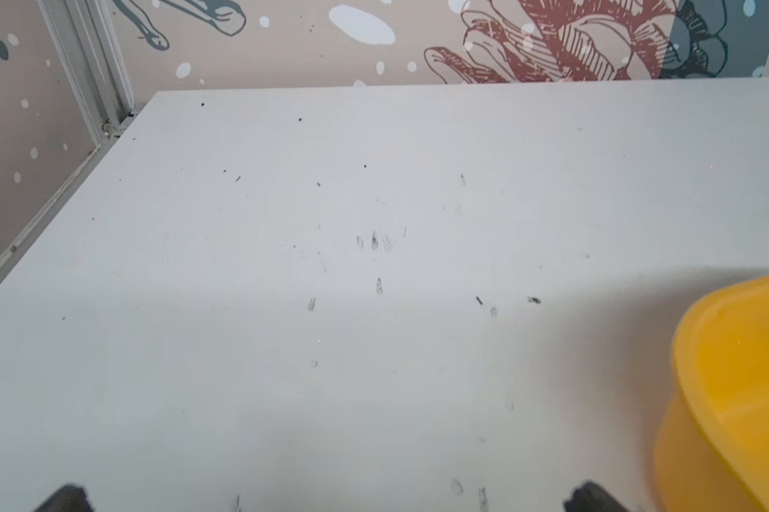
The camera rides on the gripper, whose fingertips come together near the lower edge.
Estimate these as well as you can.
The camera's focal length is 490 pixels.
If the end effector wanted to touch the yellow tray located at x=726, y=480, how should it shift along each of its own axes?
right: 11.4 centimeters, down: 3.4 centimeters, forward: 3.1 centimeters
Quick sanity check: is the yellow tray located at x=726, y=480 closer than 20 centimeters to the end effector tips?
yes
